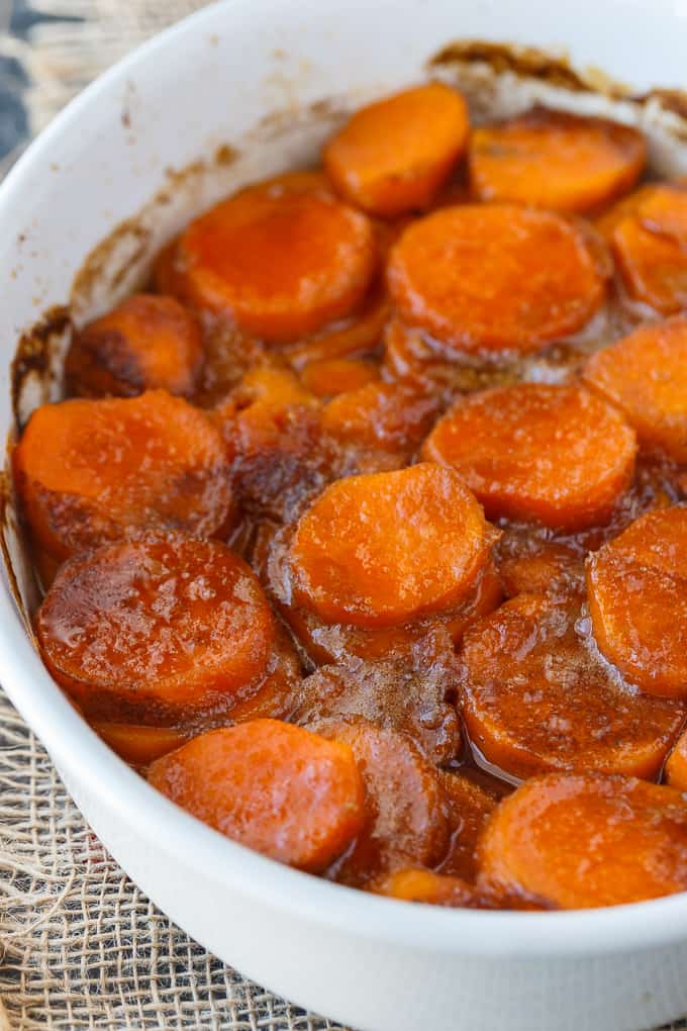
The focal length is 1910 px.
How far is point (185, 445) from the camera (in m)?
0.46
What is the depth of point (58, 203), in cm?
48.7
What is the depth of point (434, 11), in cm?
53.8
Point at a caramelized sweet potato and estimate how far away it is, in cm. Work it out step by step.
Position in the image: (158, 628)
Opposite edges: (36, 630), (275, 626)
Size in the image = √((275 - 36)² + (630 - 626)²) = 239 px
Real size ≈ 5.3 cm
Depth = focal length · real size / size in the image = 1910 · 5.3 / 239 = 42.4 cm
